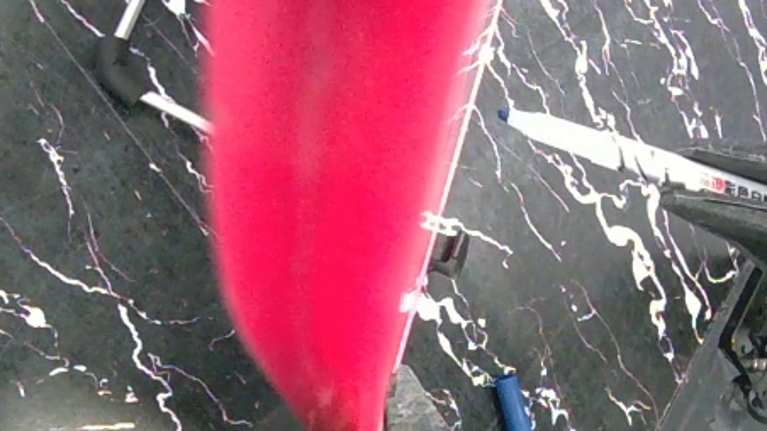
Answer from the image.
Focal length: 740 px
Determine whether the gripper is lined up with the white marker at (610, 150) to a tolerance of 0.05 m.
No
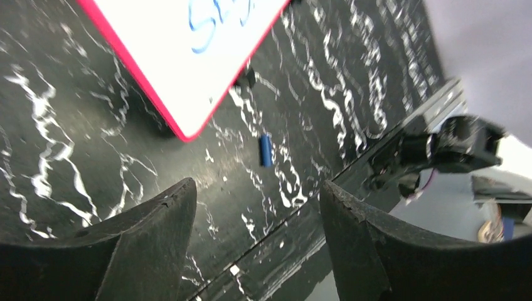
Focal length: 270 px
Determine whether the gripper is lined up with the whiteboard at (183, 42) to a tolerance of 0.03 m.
No
